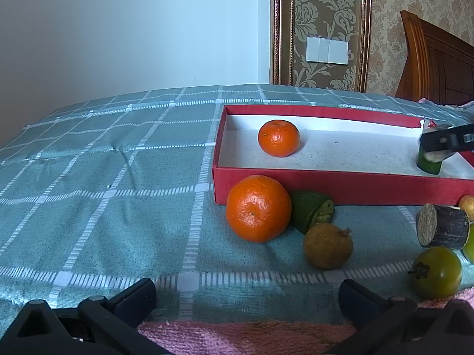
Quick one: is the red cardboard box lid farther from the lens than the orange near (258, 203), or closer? farther
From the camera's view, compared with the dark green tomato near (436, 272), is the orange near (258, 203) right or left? left
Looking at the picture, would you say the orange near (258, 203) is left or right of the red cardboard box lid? left
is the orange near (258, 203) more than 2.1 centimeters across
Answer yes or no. yes
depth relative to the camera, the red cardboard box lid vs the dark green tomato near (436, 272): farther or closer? farther
